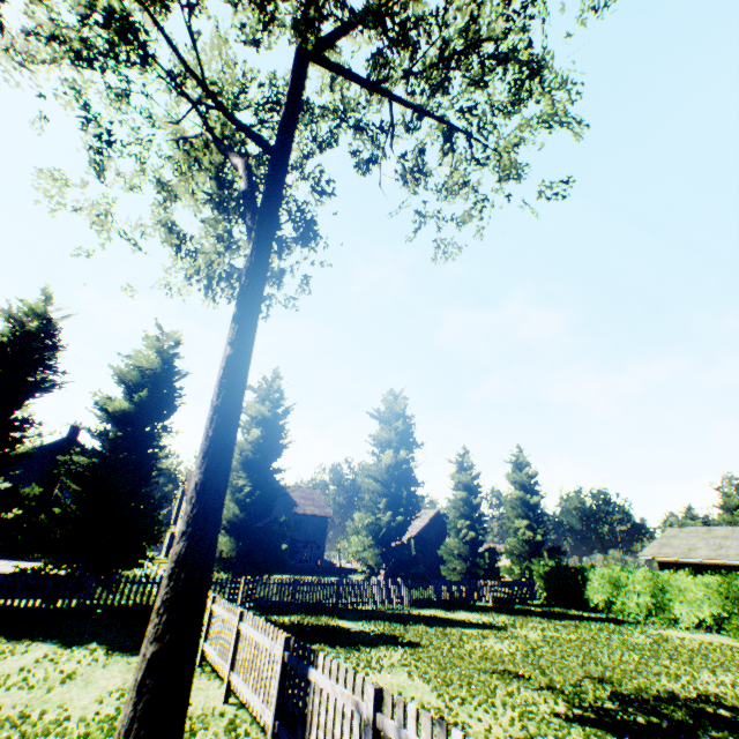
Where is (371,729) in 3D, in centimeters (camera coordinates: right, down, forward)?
(2, 357, 367)

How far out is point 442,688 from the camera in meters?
8.41

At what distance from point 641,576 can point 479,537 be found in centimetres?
960

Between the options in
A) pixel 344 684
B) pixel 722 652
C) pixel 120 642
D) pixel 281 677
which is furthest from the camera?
pixel 722 652

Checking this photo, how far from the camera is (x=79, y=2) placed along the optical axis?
11367 mm

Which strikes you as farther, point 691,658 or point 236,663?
point 691,658

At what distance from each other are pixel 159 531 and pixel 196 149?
15375 millimetres

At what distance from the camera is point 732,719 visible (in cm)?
773

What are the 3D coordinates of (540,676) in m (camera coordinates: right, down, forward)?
(4.55, 8.14, 9.81)

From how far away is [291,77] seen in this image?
8617mm

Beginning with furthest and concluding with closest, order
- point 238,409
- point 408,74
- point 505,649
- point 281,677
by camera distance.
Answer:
point 505,649, point 408,74, point 238,409, point 281,677

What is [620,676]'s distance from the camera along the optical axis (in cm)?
1011

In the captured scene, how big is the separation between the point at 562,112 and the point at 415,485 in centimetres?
2163

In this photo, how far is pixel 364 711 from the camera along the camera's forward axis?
388cm

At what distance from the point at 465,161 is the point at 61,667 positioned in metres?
17.3

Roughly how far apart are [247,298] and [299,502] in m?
54.4

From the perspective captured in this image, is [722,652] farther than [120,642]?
Yes

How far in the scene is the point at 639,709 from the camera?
25.6 ft

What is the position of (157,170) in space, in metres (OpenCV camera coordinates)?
(-7.52, -7.07, 13.12)

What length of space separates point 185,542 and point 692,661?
17142mm

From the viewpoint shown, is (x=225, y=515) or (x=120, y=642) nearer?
(x=120, y=642)

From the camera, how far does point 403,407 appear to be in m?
27.3

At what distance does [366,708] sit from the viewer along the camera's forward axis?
12.5 ft
